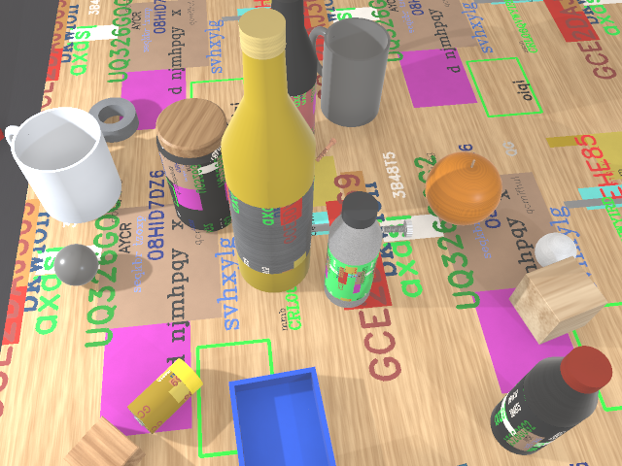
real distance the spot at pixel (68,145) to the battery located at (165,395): 13 inches
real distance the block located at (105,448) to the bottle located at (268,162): 11 inches
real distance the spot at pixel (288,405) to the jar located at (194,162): 9 inches
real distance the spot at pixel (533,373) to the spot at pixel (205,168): 13 inches
